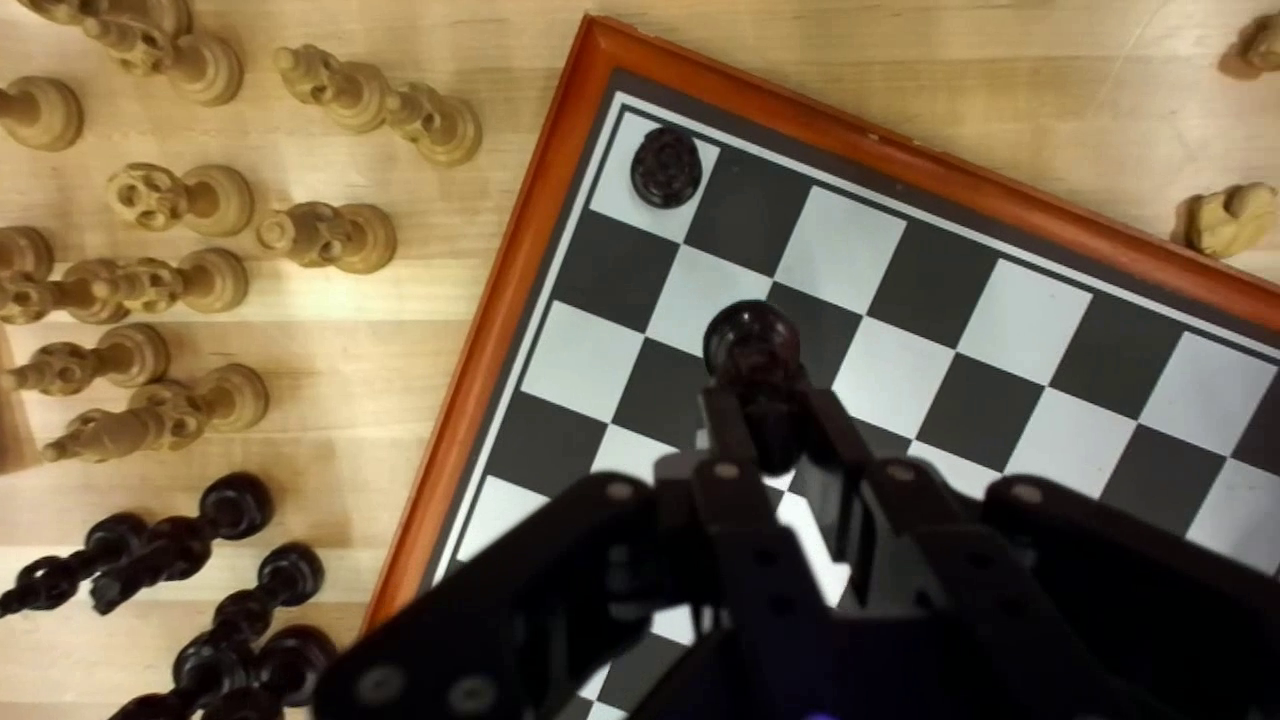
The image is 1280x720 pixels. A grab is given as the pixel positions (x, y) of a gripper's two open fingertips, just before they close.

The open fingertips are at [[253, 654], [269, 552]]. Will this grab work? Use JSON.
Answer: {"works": false, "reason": "misses"}

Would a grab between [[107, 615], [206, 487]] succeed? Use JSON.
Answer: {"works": true}

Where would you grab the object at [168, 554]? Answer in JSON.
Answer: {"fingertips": [[154, 609], [167, 505]]}

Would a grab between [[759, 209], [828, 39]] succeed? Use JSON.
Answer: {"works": false, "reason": "misses"}

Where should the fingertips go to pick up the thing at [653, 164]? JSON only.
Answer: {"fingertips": [[607, 174], [727, 159]]}

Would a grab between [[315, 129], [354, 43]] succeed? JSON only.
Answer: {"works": true}

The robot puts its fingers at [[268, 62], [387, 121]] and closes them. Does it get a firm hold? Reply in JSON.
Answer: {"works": true}

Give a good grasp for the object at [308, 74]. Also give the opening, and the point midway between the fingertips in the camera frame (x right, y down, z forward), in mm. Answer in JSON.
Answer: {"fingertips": [[297, 112], [362, 59]], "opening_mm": 32, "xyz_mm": [-117, -103, 276]}

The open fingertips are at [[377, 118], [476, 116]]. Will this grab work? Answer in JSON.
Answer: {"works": true}

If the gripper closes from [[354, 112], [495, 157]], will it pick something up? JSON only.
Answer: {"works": true}

